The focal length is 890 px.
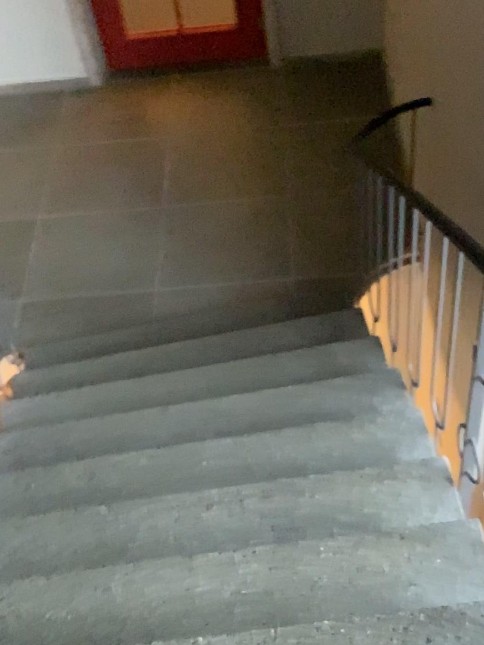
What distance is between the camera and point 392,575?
7.65ft

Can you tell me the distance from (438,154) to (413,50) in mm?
872

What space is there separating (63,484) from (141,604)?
802mm

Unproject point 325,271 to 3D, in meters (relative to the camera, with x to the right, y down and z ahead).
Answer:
(0.43, -0.26, 4.60)

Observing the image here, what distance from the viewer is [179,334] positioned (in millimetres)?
4245

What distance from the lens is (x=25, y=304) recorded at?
467 centimetres

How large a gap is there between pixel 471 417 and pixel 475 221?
0.70 m

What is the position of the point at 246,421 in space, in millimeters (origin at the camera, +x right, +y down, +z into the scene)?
(17, 366, 3298)

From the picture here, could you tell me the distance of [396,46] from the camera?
455 centimetres

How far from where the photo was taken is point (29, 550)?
269 centimetres

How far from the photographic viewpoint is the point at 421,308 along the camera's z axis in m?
3.13

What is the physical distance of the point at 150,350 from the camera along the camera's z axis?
410 cm

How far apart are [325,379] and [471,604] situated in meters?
1.44

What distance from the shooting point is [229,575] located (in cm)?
242

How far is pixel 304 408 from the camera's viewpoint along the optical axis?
332cm

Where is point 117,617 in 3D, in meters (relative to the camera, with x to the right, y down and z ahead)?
(-0.32, 0.77, 2.32)
